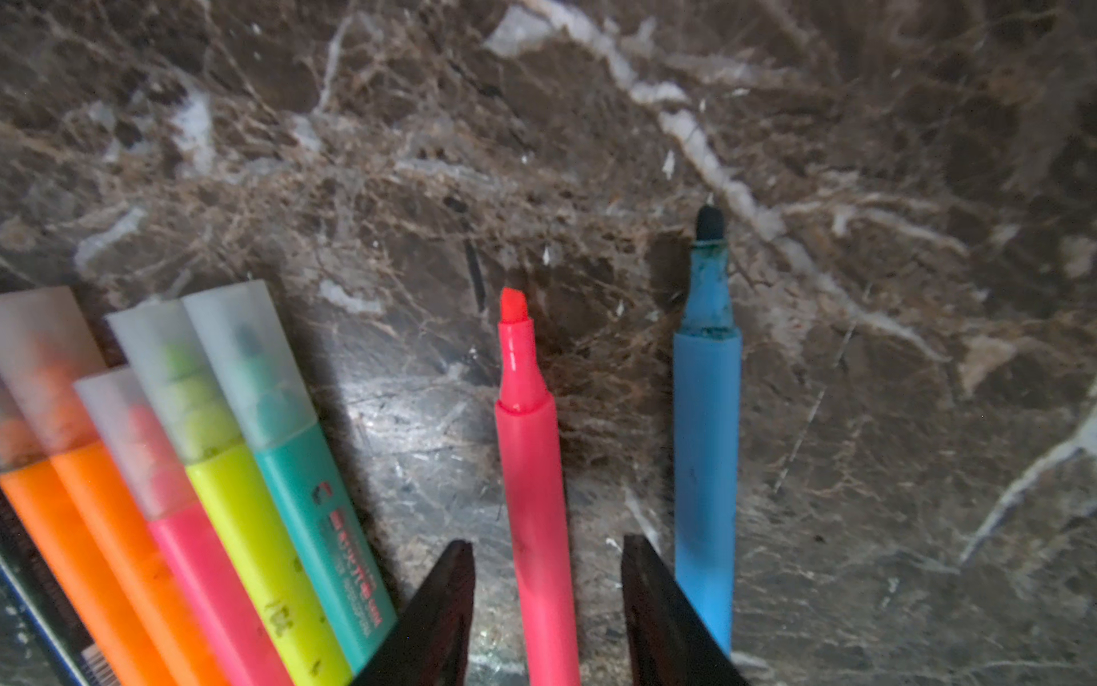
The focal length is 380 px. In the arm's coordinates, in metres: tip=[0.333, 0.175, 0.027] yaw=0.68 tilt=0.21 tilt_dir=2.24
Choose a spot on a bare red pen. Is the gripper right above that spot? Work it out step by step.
Bare red pen: pixel (532, 474)
Going straight down, the gripper lands at: (548, 556)
Error right in the image ≈ -0.004 m
Error up in the image ≈ 0.022 m
Image right, in the arm's axes = (cos(yaw), sin(yaw)) = (cos(0.68), sin(0.68)) = (0.778, 0.629)
Image up, in the arm's axes = (-sin(yaw), cos(yaw)) = (-0.629, 0.778)
Move = error right × image right + error up × image up = -0.004 × (0.778, 0.629) + 0.022 × (-0.629, 0.778) = (-0.017, 0.015) m
New position = tip + move = (0.333, 0.175) + (-0.017, 0.015) = (0.316, 0.190) m
Length of the move = √((-0.017)² + 0.015²) = 0.023 m
Lined up (within 0.02 m)? 0.023 ≥ 0.02, so no
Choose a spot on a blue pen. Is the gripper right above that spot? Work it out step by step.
Blue pen: pixel (707, 445)
Going straight down, the gripper lands at: (548, 556)
Error right in the image ≈ 0.038 m
Error up in the image ≈ 0.027 m
Image right, in the arm's axes = (cos(yaw), sin(yaw)) = (cos(0.68), sin(0.68)) = (0.778, 0.629)
Image up, in the arm's axes = (-sin(yaw), cos(yaw)) = (-0.629, 0.778)
Move = error right × image right + error up × image up = 0.038 × (0.778, 0.629) + 0.027 × (-0.629, 0.778) = (0.013, 0.045) m
New position = tip + move = (0.333, 0.175) + (0.013, 0.045) = (0.346, 0.220) m
Length of the move = √(0.013² + 0.045²) = 0.047 m
Lined up (within 0.02 m)? 0.047 ≥ 0.02, so no
